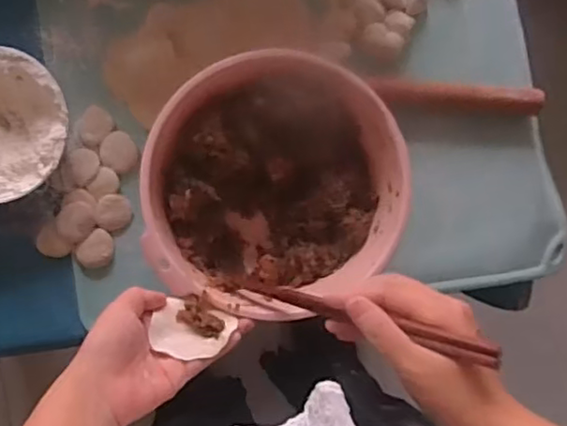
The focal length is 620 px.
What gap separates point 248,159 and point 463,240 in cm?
22.5

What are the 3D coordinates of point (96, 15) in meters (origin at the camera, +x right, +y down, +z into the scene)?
(-0.182, -0.191, 0.580)

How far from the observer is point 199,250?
56.1 centimetres

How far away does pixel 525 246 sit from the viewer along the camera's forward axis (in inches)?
24.91

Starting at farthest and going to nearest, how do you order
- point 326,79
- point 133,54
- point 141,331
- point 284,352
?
point 284,352 > point 133,54 > point 326,79 > point 141,331

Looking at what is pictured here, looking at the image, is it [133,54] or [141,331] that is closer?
[141,331]

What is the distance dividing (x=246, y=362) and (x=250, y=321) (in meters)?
0.683

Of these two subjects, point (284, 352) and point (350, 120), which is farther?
point (284, 352)

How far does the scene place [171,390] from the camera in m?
0.458

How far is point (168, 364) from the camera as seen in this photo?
1.530 ft

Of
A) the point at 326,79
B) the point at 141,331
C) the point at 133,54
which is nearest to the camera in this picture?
the point at 141,331

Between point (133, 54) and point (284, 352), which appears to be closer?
point (133, 54)

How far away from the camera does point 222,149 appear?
20.79 inches

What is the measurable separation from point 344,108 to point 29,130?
0.939 feet

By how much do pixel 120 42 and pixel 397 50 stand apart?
263mm

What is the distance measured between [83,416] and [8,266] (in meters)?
0.228

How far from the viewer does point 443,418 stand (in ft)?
1.353

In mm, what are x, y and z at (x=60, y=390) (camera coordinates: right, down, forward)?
(-150, 119, 396)

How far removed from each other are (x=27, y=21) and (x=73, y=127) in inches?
5.20

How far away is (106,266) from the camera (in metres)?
0.566

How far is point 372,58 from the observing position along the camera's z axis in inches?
23.98

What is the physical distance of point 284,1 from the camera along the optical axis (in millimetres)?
607

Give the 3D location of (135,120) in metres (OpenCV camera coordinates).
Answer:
(-0.143, -0.089, 0.579)
